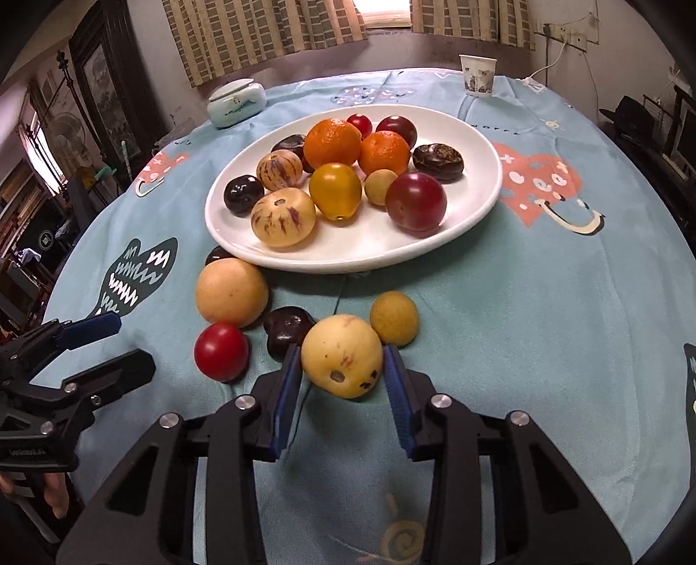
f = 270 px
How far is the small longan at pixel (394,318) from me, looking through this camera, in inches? 5.0 inches
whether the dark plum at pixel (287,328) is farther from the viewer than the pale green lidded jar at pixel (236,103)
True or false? False
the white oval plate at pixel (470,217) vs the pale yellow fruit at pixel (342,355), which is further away The white oval plate
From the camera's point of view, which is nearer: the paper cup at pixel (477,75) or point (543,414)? Point (543,414)
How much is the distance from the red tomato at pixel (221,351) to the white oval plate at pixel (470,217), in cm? 15.4 centimetres
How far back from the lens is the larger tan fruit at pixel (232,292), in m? 0.141 metres
